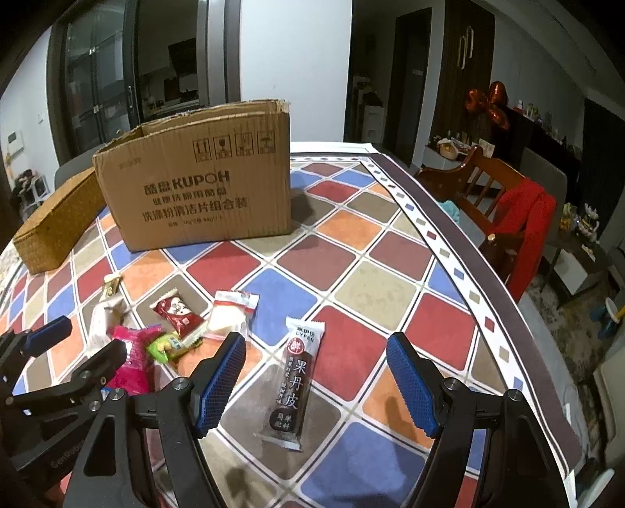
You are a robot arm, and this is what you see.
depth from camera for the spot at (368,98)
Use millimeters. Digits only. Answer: 2833
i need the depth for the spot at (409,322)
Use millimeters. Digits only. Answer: 210
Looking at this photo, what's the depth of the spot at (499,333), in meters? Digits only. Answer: 0.195
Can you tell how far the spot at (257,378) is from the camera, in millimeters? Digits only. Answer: 170
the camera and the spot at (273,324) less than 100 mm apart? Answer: no
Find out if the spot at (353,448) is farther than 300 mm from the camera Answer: no
